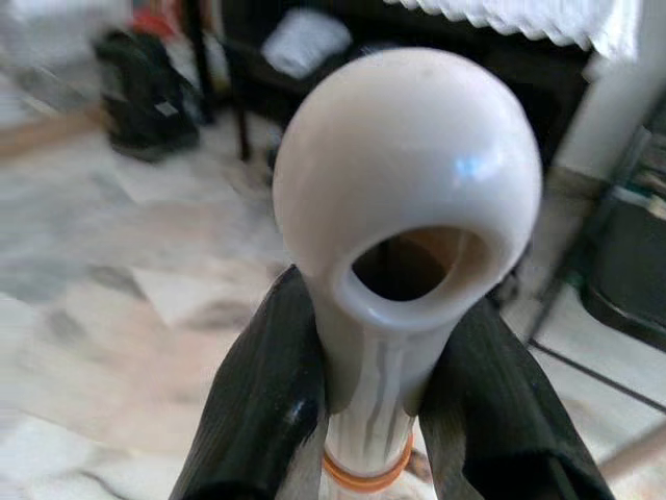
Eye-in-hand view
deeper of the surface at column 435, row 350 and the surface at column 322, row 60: surface at column 322, row 60
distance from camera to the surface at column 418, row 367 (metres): 0.07
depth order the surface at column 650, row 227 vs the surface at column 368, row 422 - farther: surface at column 650, row 227
